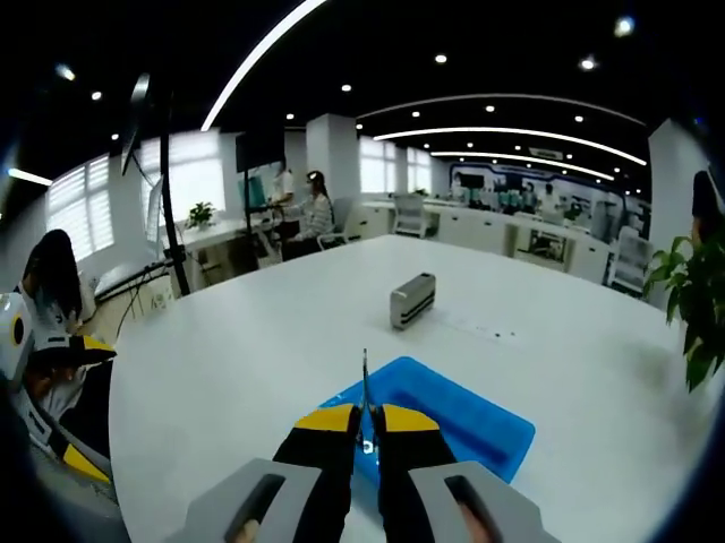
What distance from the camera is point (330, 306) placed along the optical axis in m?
0.478

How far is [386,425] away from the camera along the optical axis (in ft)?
0.271

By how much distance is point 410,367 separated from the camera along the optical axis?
24.5 cm

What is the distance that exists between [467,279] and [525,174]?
222.14 inches

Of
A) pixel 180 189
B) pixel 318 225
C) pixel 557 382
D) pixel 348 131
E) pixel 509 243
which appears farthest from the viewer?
pixel 348 131

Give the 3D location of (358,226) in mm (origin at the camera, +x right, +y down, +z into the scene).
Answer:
(-110, -944, 3535)

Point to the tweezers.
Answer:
(366, 385)

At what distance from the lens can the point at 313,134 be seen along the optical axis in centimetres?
348.3

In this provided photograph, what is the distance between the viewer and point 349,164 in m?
3.869

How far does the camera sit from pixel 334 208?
89.26 inches

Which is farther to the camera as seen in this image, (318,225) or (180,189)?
(180,189)

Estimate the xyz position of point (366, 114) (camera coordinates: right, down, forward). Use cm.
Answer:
(1.2, -313.7, 345.6)

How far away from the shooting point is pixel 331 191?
3.780 metres

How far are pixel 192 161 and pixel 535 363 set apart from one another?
178.68 inches

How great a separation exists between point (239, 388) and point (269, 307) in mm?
234

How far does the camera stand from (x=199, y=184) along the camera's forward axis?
2981 millimetres

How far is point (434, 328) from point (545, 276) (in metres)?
0.522

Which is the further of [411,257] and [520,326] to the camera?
[411,257]
